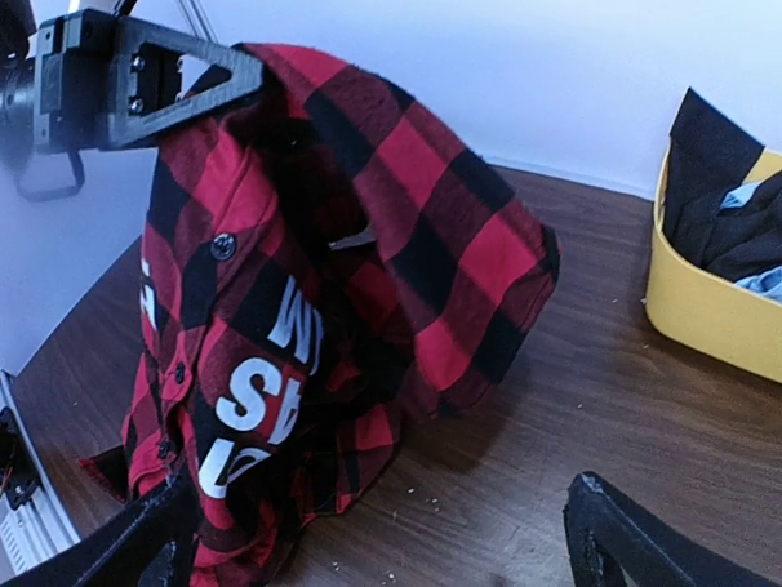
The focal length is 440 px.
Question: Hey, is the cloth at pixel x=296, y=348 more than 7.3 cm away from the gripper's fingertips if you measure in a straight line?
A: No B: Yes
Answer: B

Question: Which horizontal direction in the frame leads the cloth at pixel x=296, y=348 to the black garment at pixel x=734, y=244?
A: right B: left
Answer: A

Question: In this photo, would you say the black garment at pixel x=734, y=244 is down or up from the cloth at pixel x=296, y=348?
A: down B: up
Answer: B

